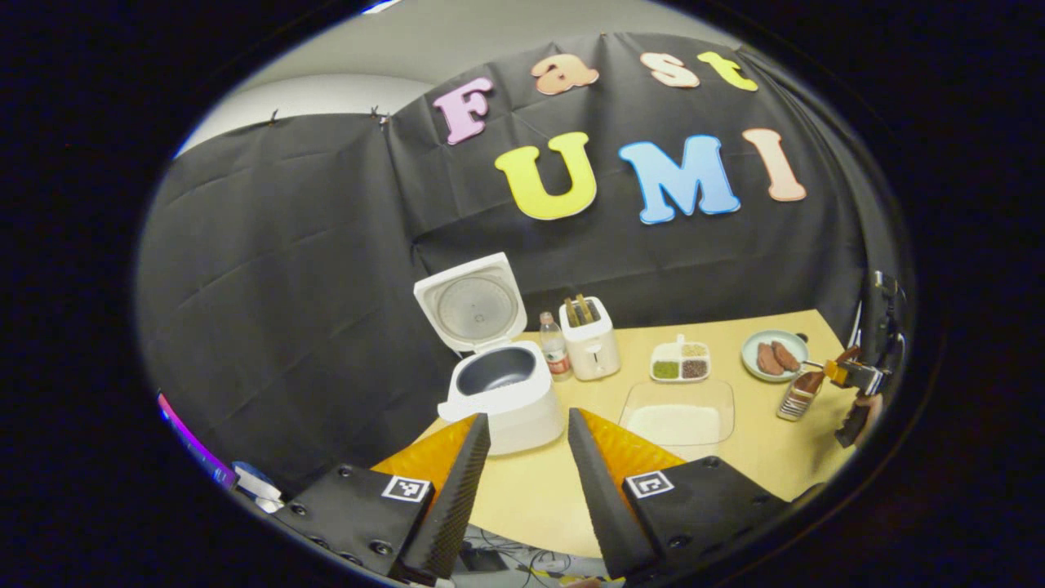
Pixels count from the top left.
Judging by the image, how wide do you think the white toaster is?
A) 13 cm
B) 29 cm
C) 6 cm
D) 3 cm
A) 13 cm
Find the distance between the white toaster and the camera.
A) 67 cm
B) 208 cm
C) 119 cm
A) 67 cm
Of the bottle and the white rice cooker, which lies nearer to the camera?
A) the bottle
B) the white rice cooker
B) the white rice cooker
